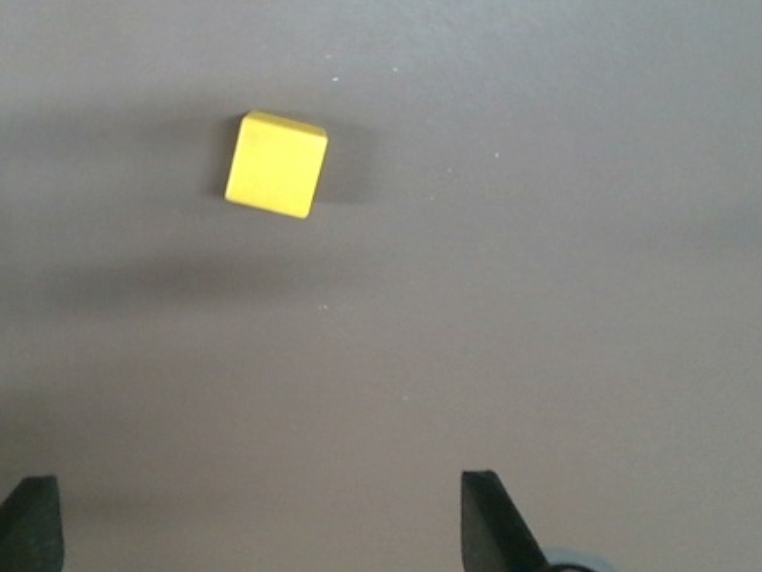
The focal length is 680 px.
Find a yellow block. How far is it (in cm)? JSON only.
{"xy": [280, 151], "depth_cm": 39.6}
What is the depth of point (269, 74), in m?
0.422
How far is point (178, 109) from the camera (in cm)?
42.9
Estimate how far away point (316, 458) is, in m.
0.496
